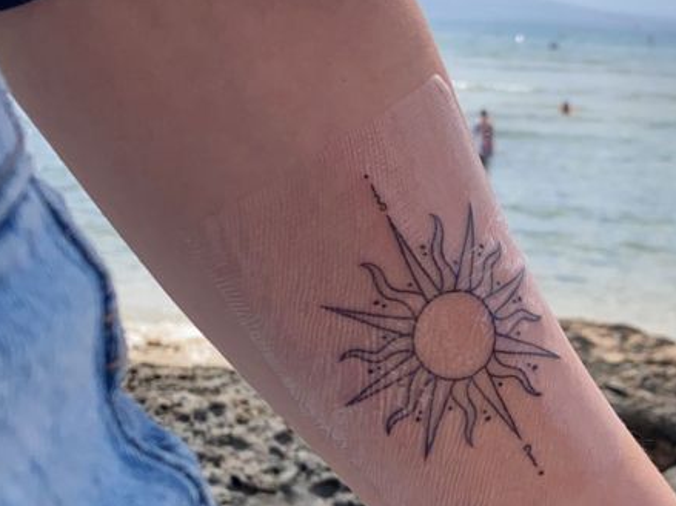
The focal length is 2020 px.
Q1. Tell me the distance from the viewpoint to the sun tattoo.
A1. 51.7 cm.

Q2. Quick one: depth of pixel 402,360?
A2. 51.0 cm.

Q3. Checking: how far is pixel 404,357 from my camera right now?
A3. 51.0 cm.

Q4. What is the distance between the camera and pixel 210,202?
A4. 47.8 cm.

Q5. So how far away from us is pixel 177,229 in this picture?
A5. 48.5 cm.

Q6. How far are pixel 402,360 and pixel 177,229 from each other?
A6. 6.6 cm.

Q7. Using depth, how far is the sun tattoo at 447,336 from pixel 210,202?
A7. 7.5 cm.

